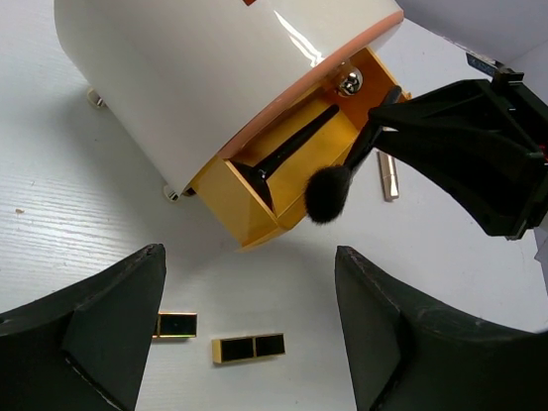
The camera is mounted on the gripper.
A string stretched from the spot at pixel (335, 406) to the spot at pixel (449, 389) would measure 0.440 m.
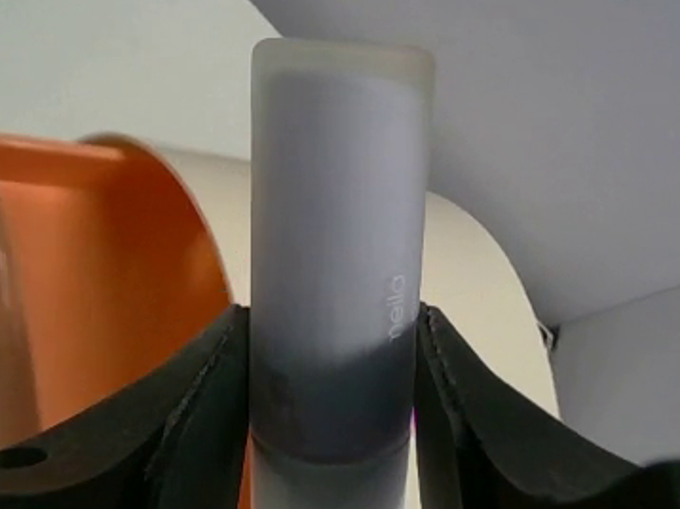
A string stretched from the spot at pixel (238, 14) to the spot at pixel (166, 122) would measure 0.149 m.
